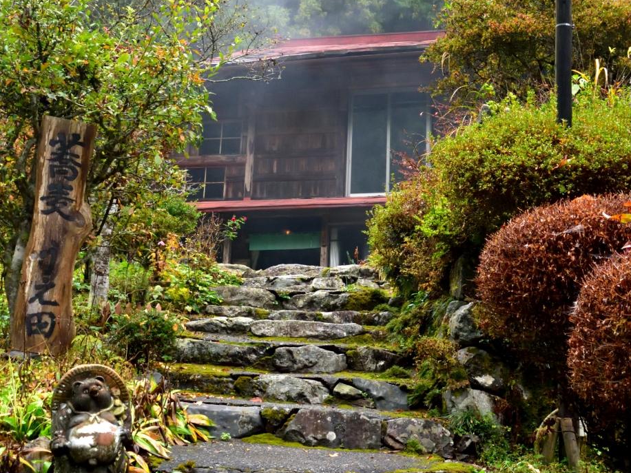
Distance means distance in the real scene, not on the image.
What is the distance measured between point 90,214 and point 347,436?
243 cm

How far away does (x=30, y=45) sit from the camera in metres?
5.21

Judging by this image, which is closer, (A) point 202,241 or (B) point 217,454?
(B) point 217,454

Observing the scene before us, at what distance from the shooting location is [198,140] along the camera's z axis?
6331 millimetres

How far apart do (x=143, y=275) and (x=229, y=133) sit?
292 inches

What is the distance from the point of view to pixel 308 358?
604 cm

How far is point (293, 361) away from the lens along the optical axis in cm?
605

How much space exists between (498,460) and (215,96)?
10984 millimetres

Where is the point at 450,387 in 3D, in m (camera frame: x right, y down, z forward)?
(0.97, 1.08, 5.22)

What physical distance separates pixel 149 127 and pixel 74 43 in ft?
2.61

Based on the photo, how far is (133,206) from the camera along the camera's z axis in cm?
648

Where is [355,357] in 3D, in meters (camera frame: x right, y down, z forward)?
(0.33, 1.01, 6.09)

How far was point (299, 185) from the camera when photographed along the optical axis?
14.0 m

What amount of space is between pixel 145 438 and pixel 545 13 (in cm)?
651

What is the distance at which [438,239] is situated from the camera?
20.8 feet

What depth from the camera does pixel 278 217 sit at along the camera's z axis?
45.7ft

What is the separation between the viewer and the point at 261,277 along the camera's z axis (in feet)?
31.8

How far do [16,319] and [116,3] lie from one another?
5623 mm

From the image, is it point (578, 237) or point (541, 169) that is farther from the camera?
point (541, 169)

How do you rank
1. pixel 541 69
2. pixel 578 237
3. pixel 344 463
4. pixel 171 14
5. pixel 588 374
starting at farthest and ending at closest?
pixel 541 69
pixel 171 14
pixel 344 463
pixel 578 237
pixel 588 374

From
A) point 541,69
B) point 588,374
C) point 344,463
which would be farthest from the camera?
point 541,69

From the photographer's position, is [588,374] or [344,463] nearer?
[588,374]

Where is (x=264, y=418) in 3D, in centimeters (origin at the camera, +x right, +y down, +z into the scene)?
(-35, 125, 505)
